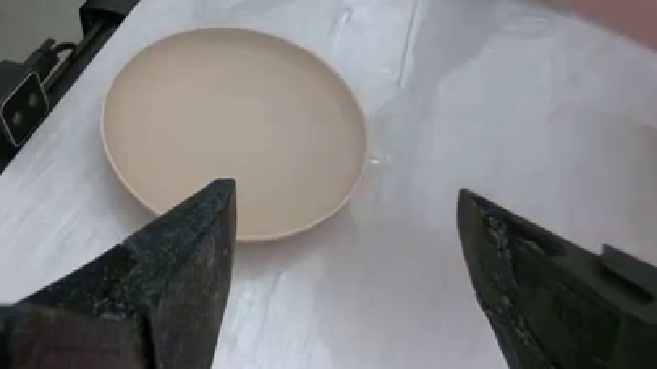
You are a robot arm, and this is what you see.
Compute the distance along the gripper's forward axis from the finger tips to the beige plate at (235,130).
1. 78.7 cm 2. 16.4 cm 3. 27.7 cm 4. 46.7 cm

3

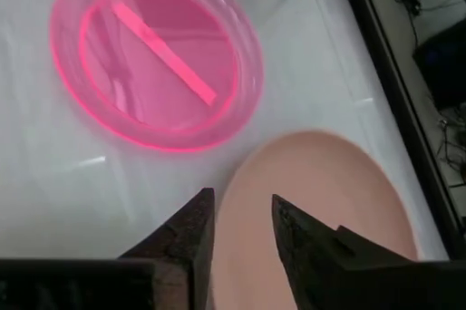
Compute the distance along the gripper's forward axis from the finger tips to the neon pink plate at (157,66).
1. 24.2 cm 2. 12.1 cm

2

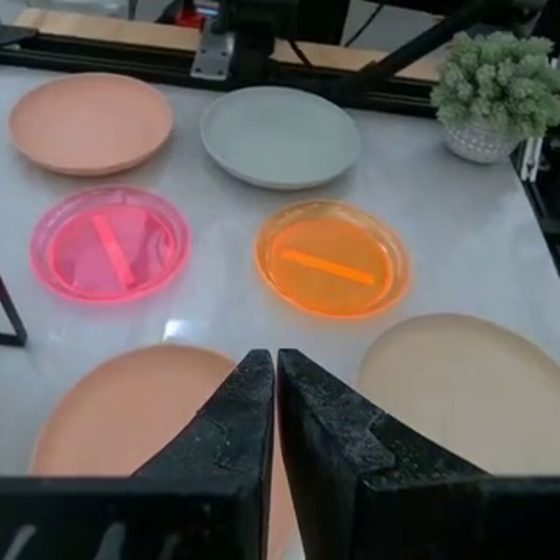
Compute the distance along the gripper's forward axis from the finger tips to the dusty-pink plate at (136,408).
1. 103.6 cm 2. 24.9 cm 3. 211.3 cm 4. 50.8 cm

2

